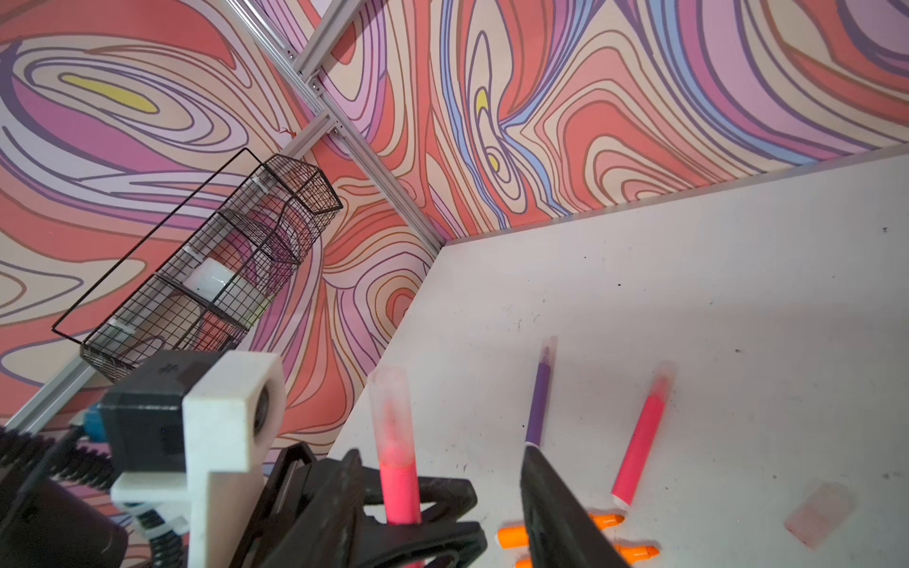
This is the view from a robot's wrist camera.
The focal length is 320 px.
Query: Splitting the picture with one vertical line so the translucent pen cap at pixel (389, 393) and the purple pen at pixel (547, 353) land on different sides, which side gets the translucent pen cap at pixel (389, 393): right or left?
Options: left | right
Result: left
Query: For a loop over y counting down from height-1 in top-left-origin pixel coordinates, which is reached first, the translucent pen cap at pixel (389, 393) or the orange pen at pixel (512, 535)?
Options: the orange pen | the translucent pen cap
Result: the orange pen
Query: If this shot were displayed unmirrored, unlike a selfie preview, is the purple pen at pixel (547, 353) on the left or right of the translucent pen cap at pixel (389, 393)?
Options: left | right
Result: right
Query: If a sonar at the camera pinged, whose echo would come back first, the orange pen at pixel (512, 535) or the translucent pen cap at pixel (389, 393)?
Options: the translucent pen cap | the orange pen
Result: the translucent pen cap
